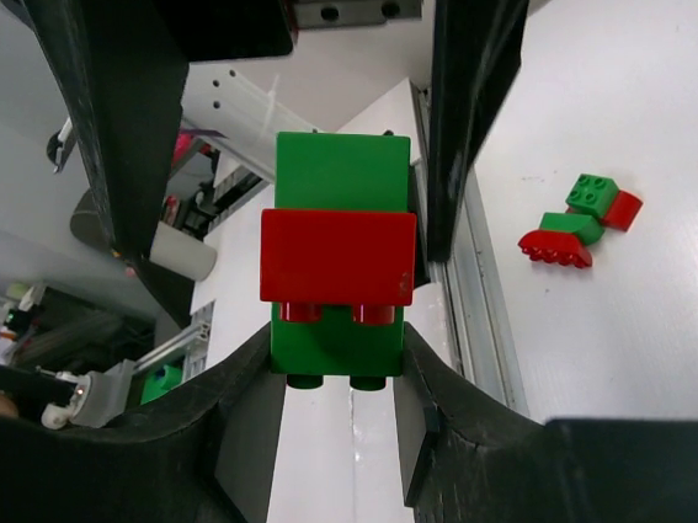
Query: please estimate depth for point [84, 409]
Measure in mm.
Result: Looks like 961 mm.
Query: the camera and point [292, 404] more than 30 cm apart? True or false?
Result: true
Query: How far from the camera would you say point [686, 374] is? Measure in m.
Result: 0.353 m, roughly.
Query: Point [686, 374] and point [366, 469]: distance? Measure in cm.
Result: About 32.4 cm apart.
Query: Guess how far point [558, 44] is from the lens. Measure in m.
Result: Approximately 0.593 m.
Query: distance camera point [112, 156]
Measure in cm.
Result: About 12.4 cm from the camera.
